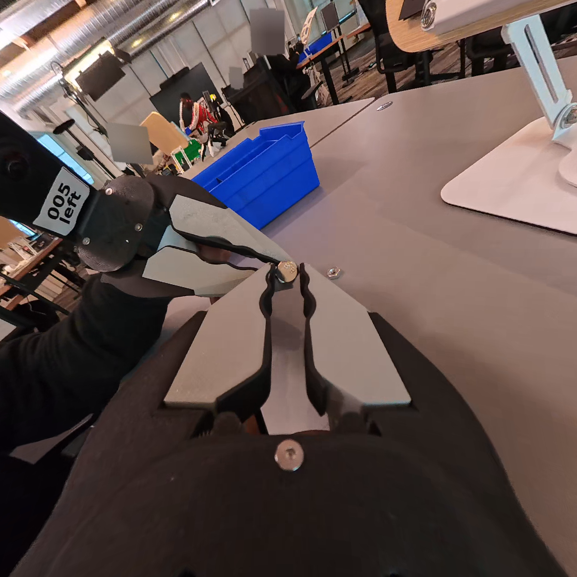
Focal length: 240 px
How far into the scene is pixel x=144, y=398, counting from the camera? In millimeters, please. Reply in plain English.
64 millimeters.
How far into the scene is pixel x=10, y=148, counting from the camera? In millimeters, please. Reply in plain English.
118 millimeters.
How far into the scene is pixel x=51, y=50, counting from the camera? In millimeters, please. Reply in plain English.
3836 millimeters.
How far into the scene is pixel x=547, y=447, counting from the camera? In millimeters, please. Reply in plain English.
117 millimeters.
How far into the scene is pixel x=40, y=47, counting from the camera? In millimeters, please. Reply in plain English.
3791 millimeters.
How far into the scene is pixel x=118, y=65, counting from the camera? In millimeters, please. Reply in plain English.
1227 millimeters.
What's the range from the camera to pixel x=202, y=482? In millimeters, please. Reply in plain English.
About 46 millimeters.
